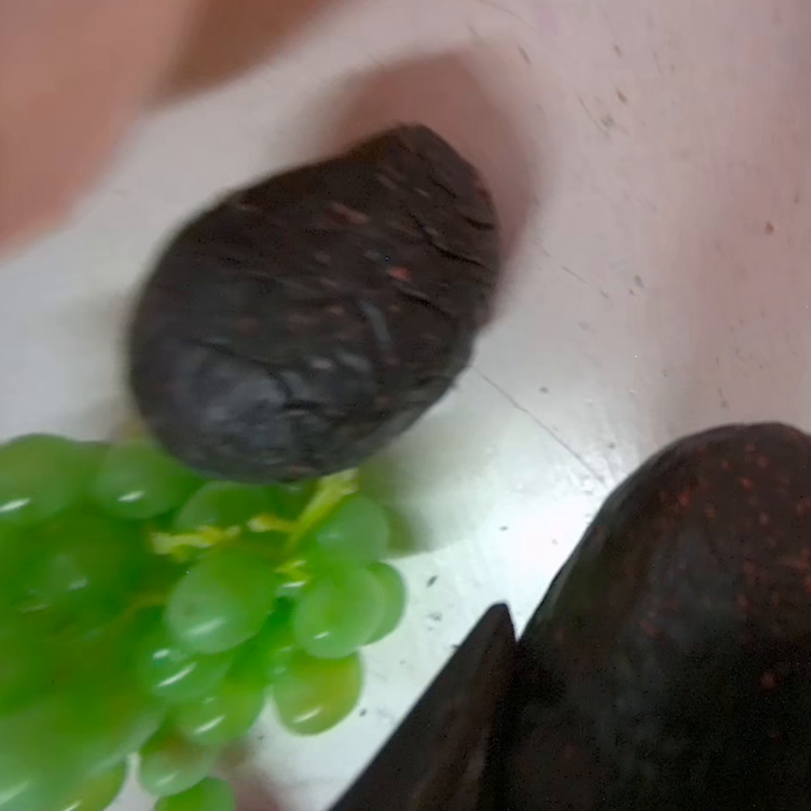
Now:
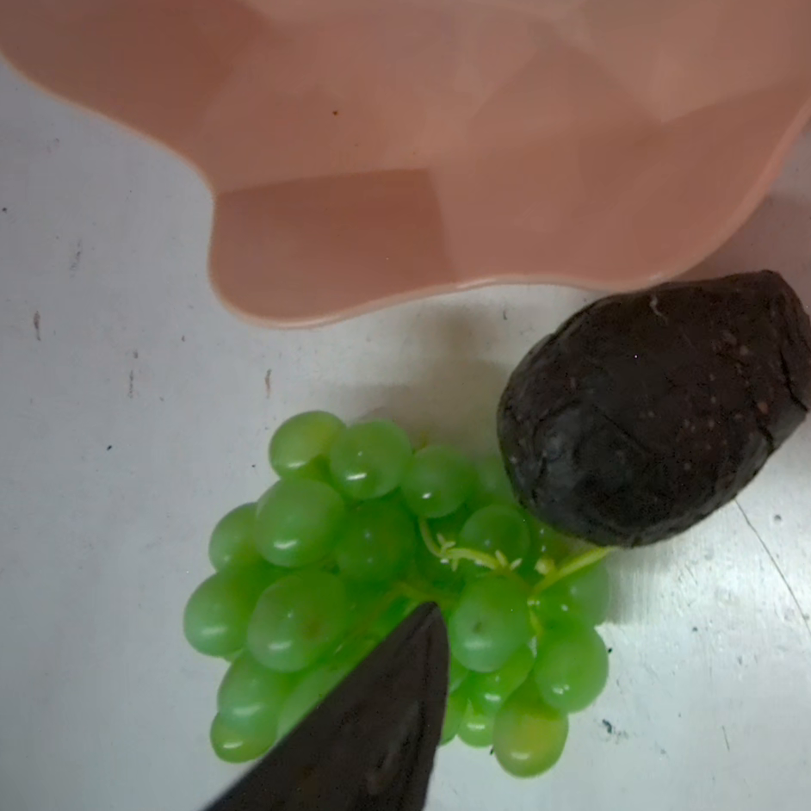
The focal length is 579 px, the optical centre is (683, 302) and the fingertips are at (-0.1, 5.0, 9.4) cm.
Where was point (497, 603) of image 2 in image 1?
[228, 579]
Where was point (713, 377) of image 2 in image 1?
[323, 258]
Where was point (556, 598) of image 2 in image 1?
[311, 550]
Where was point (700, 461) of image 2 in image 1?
[339, 354]
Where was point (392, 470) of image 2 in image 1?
[58, 485]
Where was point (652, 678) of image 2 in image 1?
[479, 589]
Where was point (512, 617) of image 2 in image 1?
[247, 586]
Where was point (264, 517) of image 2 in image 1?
out of view
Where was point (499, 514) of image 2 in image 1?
[222, 489]
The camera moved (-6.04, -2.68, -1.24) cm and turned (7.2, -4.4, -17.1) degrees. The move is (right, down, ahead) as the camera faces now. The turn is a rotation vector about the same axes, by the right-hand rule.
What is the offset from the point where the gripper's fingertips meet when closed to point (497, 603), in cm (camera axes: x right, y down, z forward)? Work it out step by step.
In image 1: (228, 579)
Lens distortion: small
With the camera's turn undone = (228, 579) rotated by (-7.2, 4.4, 17.1) degrees = (204, 510)
Parallax in x = 204 - 497 = -293 px
Pixels from centre = 204 - 683 = -479 px
Depth = (focal length * move right - pixels from centre * move ahead) / parallax = (579 * (-6.04) - (-479) * (-1.24)) / (-293) = (-3497.16 - 593.96) / (-293) = -4091.12 / (-293) = 14.0 cm
Right of the camera ≈ -4.5 cm
Down from the camera ≈ 6.8 cm
From the fingertips = (right, down, depth) - fingertips = (-4.5, 6.8, 14.0) - (-0.1, 5.0, 9.4) = (-4.4, 1.8, 4.6) cm
If I closed now, would that point be between the fingertips? no
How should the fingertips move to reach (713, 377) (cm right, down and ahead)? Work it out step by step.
In image 1: (323, 258)
Lens distortion: small
With the camera's turn undone = (323, 258) rotated by (-7.2, 4.4, 17.1) degrees = (402, 238)
Parallax in x = 402 - 713 = -311 px
Pixels from centre = 402 - 683 = -281 px
Depth = (focal length * move right - pixels from centre * move ahead) / parallax = (579 * (-6.04) - (-281) * (-1.24)) / (-311) = (-3497.16 - 348.44) / (-311) = -3845.6 / (-311) = 12.4 cm
Right of the camera = (x - centre x) * depth / focal length = (713 - 683) * 12.4 / 579 = 0.6 cm
Down from the camera = (y - centre y) * depth / focal length = (377 - 302) * 12.4 / 579 = 1.6 cm
From the fingertips = (right, down, depth) - fingertips = (0.6, 1.6, 12.4) - (-0.1, 5.0, 9.4) = (0.7, -3.4, 3.0) cm
If I closed now, would that point be between the fingertips? no
